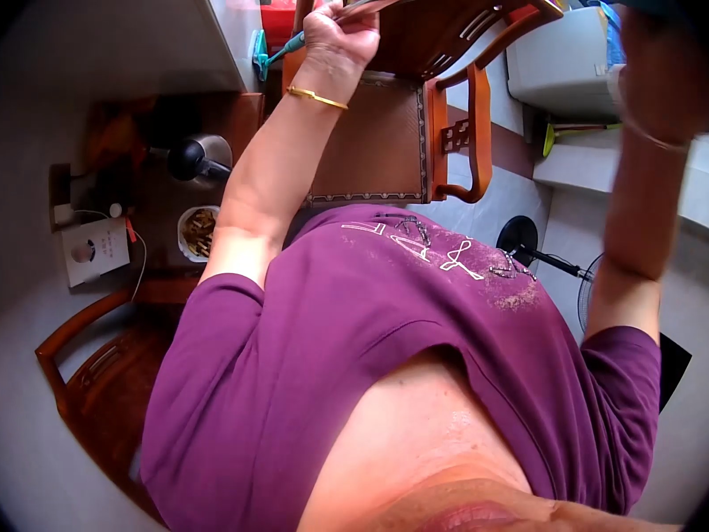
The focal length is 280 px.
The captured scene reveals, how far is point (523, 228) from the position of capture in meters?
1.460

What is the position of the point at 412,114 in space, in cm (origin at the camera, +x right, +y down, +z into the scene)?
(21.0, -54.3, 86.1)

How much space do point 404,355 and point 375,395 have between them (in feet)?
0.095

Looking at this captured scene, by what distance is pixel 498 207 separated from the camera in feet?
4.713

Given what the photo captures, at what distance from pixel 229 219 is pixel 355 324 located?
18.6cm

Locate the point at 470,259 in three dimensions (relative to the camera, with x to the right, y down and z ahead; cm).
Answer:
(10.2, -0.6, 22.6)

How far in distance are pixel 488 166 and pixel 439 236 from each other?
638 millimetres

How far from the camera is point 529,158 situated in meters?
1.350

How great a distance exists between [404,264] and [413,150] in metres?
0.855

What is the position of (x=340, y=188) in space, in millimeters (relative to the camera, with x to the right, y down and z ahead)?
(-46, -264, 907)

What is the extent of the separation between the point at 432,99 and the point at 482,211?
0.778 m

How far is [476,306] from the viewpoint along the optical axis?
17.9 cm

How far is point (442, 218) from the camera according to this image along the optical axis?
53.63 inches

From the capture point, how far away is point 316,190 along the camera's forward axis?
894 millimetres

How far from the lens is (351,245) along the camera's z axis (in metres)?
0.202

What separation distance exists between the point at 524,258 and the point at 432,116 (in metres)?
1.144

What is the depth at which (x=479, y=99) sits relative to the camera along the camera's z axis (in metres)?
0.668

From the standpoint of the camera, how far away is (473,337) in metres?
0.159
